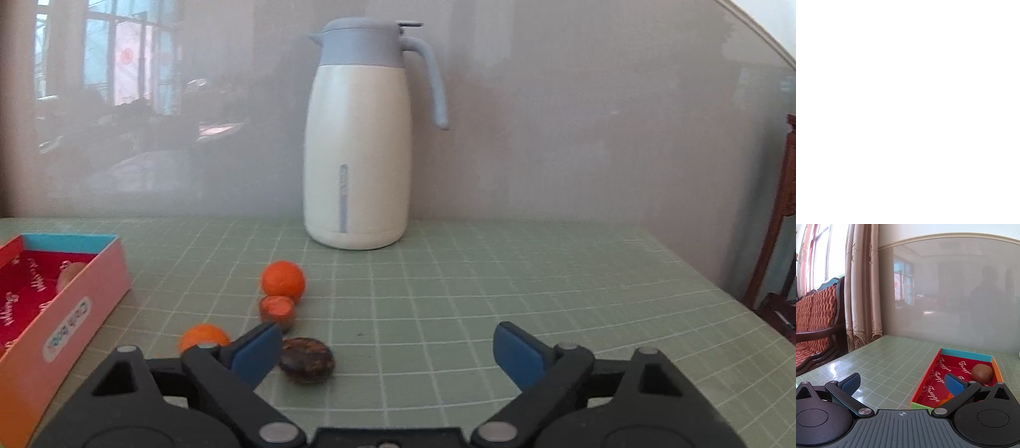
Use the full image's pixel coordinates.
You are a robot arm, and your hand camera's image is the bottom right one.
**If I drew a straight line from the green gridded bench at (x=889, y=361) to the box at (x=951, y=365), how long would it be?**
The green gridded bench at (x=889, y=361) and the box at (x=951, y=365) are 195mm apart.

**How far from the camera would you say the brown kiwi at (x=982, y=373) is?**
The range from the camera to the brown kiwi at (x=982, y=373) is 270mm.

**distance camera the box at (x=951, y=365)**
From where the picture was taken, the box at (x=951, y=365) is about 366mm away.

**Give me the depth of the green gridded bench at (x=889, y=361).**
The camera sees the green gridded bench at (x=889, y=361) at a depth of 406mm.

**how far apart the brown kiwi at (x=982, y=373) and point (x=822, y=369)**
The direct distance between the brown kiwi at (x=982, y=373) and point (x=822, y=369) works out to 455mm.

